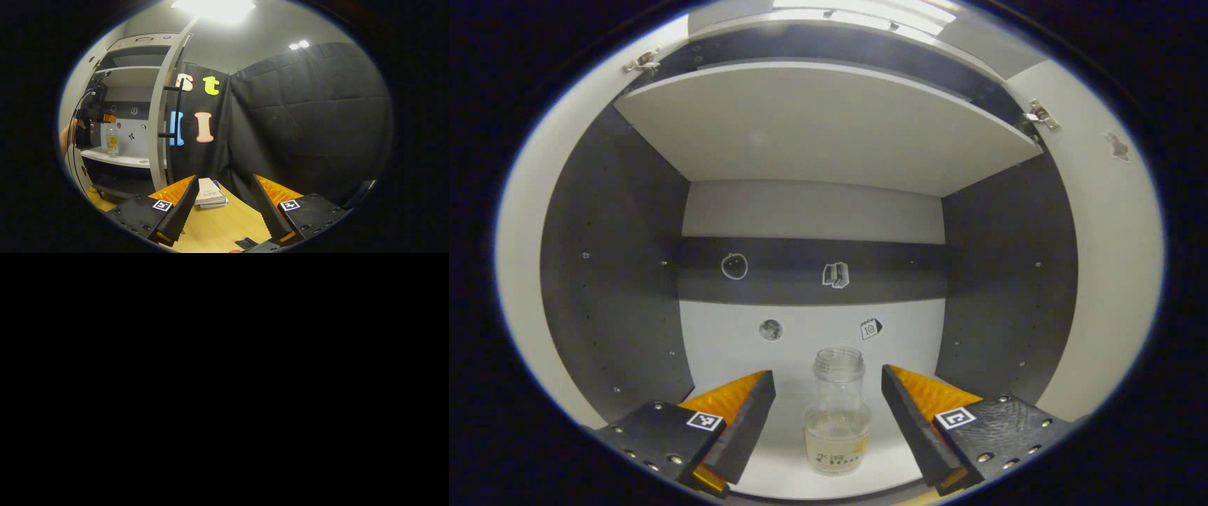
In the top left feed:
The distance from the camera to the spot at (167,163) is 37.3 centimetres.
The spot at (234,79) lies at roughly 124.1 centimetres from the camera.
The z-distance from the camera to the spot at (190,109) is 98.4 centimetres.
